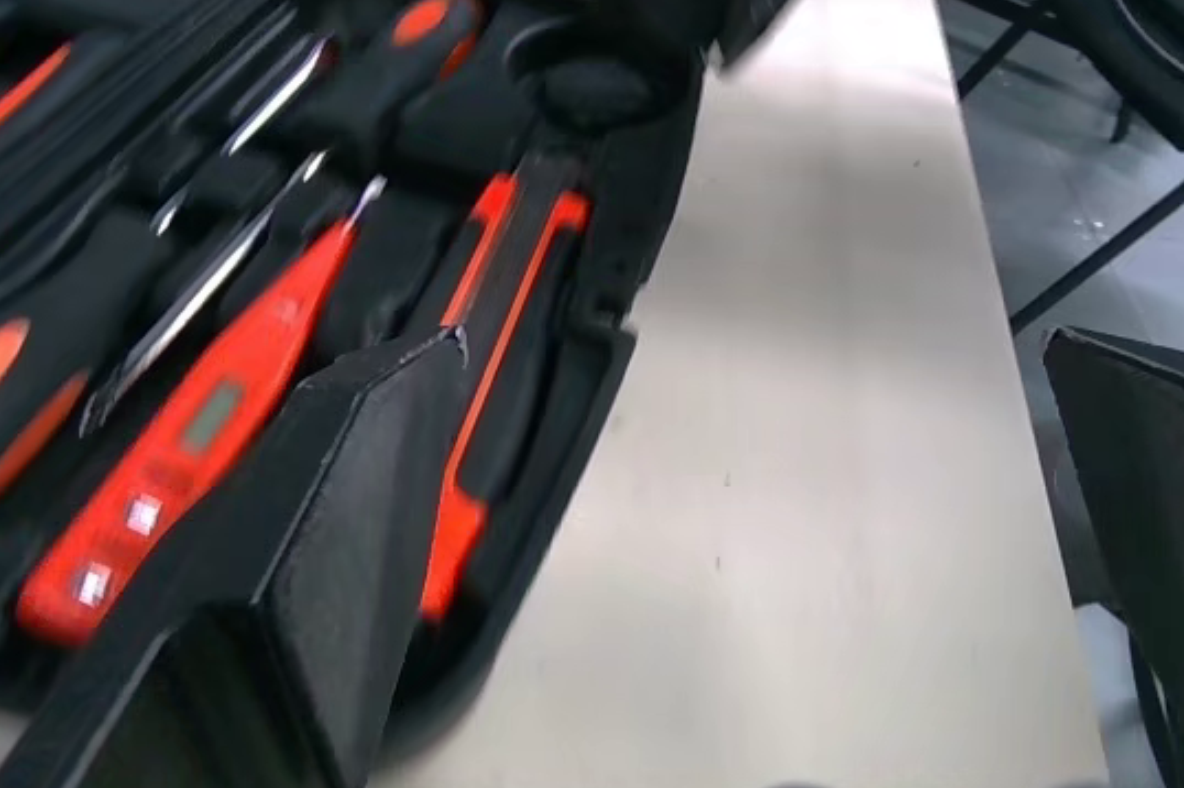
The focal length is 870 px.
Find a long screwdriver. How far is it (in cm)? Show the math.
Position in the image: (218, 408)
Edge pixels: (40, 637), (355, 232)
Apparent size = √((355 - 40)² + (637 - 232)²) = 513 px
Actual size ≈ 10.5 cm
Distance from the camera = focal length · actual size / apparent size = 870 · 10.5 / 513 = 17.8 cm
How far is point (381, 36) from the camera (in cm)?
26.5
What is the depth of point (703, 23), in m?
0.24
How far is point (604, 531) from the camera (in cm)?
19.9
